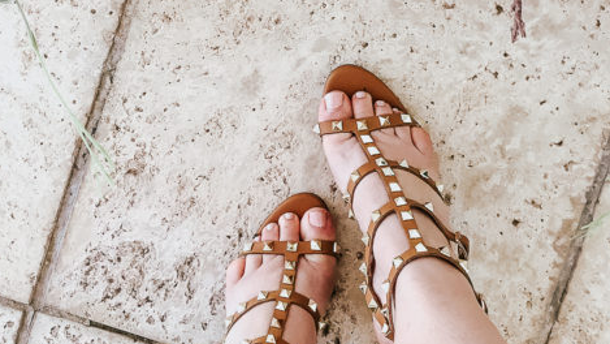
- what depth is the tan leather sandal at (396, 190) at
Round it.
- 99 cm
